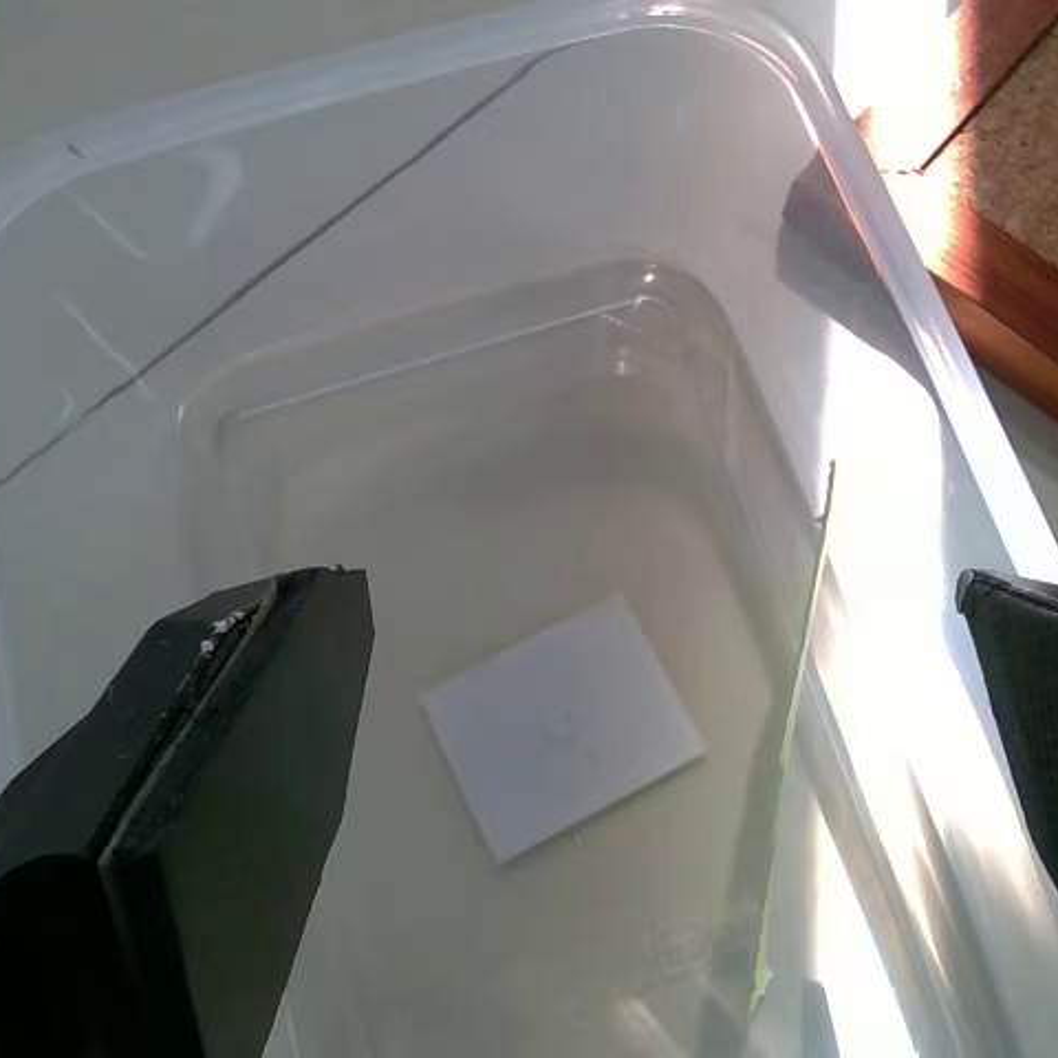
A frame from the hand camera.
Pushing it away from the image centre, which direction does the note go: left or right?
right
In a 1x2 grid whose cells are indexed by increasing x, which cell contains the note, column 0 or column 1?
column 1
